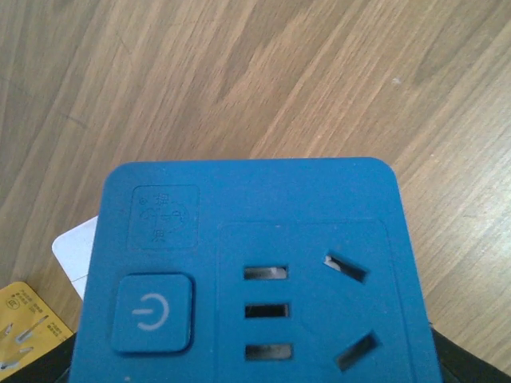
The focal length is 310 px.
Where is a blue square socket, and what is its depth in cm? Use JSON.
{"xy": [255, 232], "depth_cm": 5.6}
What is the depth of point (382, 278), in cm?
5.3
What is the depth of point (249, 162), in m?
0.062
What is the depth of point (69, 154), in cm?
16.9
